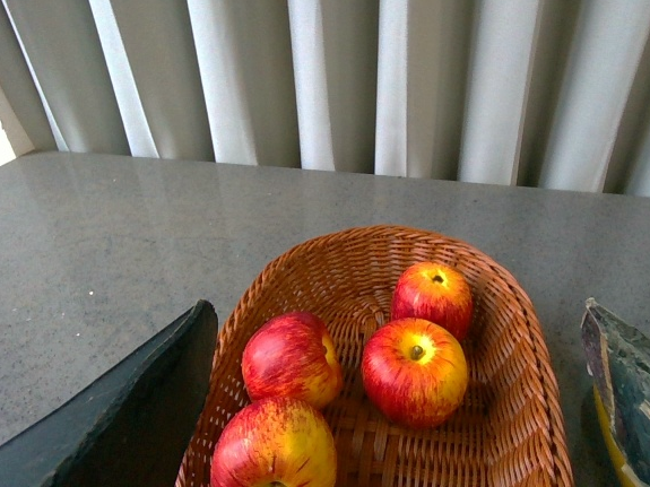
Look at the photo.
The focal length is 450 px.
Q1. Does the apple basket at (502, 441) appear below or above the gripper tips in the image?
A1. Below.

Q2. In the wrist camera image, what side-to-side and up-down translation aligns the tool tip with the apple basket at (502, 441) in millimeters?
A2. Right: 92 millimeters and down: 212 millimeters.

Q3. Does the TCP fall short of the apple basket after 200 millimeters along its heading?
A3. No.

